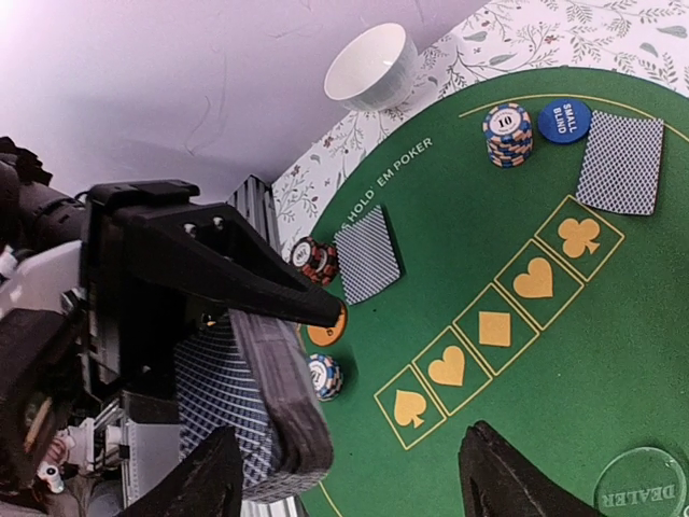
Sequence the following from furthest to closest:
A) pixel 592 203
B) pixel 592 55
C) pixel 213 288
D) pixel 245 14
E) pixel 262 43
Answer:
pixel 262 43, pixel 245 14, pixel 592 55, pixel 592 203, pixel 213 288

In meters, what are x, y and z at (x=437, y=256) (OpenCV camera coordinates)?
(0.076, 0.001, 0.300)

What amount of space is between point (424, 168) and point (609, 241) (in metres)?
0.19

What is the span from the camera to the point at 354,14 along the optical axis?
416mm

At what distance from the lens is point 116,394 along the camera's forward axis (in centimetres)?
14.0

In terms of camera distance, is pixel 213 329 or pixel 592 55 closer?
pixel 213 329

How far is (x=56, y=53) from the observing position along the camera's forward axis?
0.33 m

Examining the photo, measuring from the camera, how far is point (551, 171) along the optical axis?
0.828 feet

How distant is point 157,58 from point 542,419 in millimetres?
564

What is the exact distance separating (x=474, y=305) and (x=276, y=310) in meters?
0.19

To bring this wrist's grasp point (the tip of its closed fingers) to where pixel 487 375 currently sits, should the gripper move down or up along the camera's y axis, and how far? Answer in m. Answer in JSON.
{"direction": "down", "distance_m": 0.031}

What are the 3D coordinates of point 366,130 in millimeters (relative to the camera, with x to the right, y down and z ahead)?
(25, -152, 428)

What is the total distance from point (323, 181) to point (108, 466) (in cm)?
83.5

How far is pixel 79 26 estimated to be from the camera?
1.042ft

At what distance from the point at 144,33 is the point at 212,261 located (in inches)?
17.13

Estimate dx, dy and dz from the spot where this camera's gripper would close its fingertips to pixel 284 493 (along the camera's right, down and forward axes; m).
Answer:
(-0.021, 0.022, 0.004)

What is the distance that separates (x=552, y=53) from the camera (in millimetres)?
283

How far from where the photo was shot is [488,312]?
253 mm

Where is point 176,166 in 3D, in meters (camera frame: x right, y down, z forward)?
(-0.275, -0.145, 0.538)

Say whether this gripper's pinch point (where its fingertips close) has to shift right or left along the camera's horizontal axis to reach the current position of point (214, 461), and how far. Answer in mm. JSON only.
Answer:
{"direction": "left", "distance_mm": 34}

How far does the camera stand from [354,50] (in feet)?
1.33

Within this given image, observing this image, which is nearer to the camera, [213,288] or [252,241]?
[213,288]

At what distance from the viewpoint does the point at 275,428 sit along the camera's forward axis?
8.5 centimetres

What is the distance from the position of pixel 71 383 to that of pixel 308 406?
77 millimetres

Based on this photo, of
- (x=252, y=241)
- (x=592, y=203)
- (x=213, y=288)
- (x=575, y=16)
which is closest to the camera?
(x=213, y=288)

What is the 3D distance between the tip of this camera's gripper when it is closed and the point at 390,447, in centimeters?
20.0

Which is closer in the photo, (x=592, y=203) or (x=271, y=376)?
(x=271, y=376)
